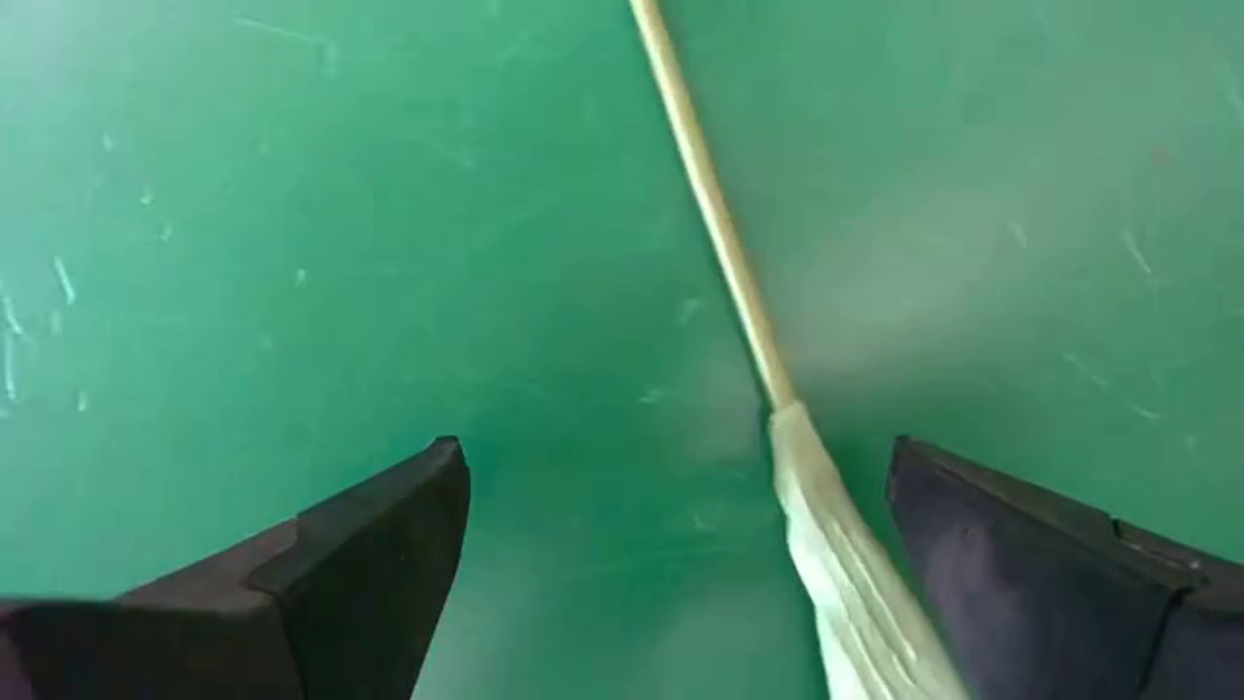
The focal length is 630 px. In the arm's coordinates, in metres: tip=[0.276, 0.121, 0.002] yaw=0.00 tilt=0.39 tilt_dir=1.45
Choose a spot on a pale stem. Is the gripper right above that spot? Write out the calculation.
Pale stem: at (710, 205)
Where the gripper would land: (679, 459)
Error right in the picture ~ 0.005 m
Error up in the picture ~ 0.047 m
Picture right, in the arm's axes = (cos(yaw), sin(yaw)) = (cos(0.00), sin(0.00)) = (1.000, 0.000)
Picture up, in the arm's axes = (-sin(yaw), cos(yaw)) = (0.000, 1.000)
Move = error right * picture right + error up * picture up = 0.005 * (1.000, 0.000) + 0.047 * (0.000, 1.000) = (0.005, 0.047) m
Target = tip + move = (0.276, 0.121) + (0.005, 0.047) = (0.281, 0.168) m
Distance to move = sqrt(0.005**2 + 0.047**2) = 0.047 m
Lined up (within 0.02 m)? 0.047 >= 0.02, so no
